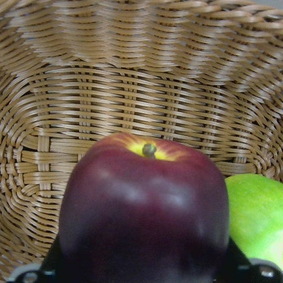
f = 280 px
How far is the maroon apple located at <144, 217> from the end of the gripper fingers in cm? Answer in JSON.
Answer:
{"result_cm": 5}
